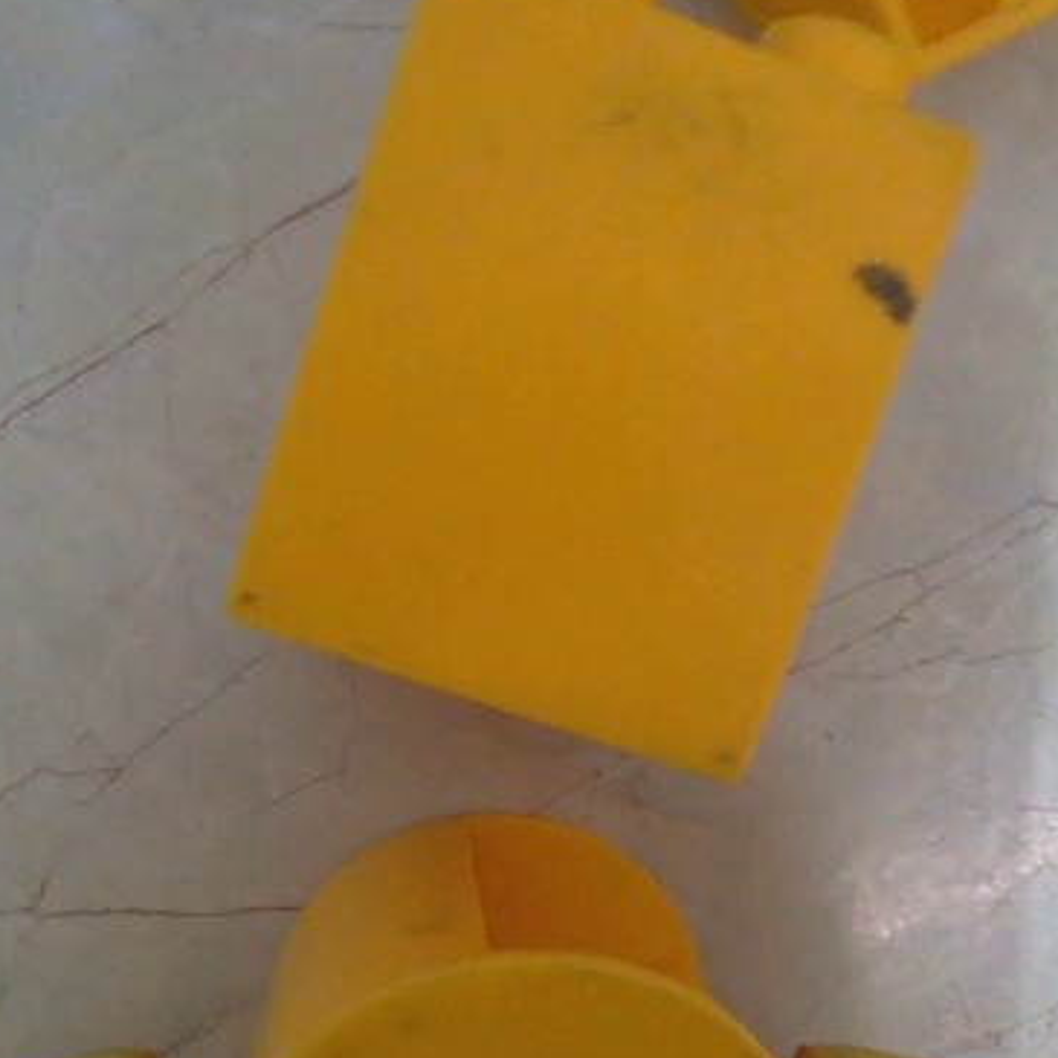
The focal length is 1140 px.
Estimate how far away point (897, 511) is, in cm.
9.6
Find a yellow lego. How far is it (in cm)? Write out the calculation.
Pixel: (644, 242)
Endpoints: (339, 259), (875, 431)
Apparent size = sqrt((875 - 339)**2 + (431 - 259)**2) = 563 px
Actual size ~ 3.1 cm
Distance = focal length * actual size / apparent size = 1140 * 3.1 / 563 = 6.3 cm
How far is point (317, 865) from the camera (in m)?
0.098
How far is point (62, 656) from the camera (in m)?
0.094
